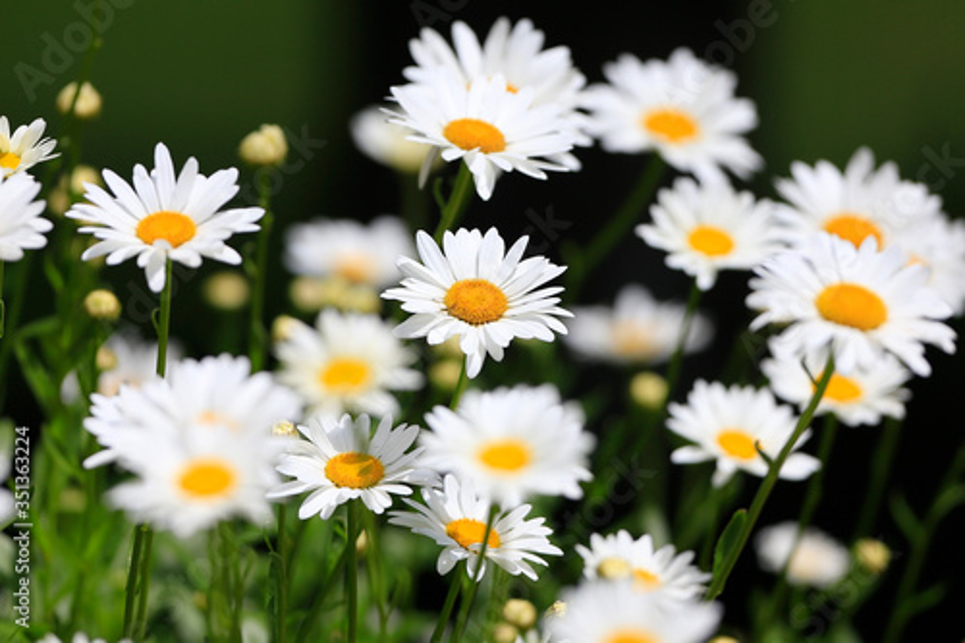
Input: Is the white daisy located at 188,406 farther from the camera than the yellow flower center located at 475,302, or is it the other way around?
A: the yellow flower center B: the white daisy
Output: A: the yellow flower center
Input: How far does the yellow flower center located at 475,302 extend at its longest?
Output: 0.6 in
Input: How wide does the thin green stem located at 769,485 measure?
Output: 0.1 in
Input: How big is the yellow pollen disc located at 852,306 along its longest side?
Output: 0.7 in
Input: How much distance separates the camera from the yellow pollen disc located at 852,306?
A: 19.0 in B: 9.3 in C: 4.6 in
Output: A: 19.0 in
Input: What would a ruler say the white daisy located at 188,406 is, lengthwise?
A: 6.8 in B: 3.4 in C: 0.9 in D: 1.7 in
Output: D: 1.7 in
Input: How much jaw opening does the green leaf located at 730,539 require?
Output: 0.2 in
